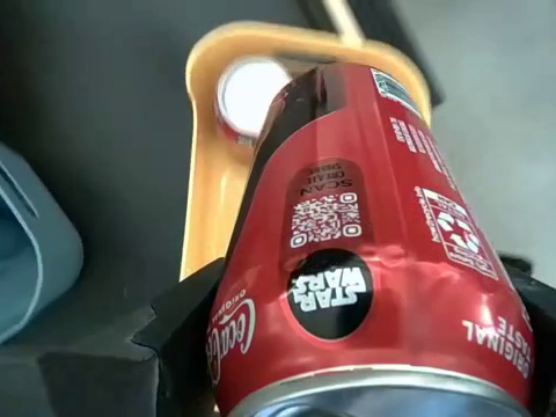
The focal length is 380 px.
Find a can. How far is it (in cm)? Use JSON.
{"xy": [254, 79], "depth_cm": 26.9}
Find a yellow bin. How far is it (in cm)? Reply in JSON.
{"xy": [238, 39], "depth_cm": 27.5}
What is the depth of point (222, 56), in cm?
27.9
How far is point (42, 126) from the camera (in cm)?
36.0
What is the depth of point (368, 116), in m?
0.096
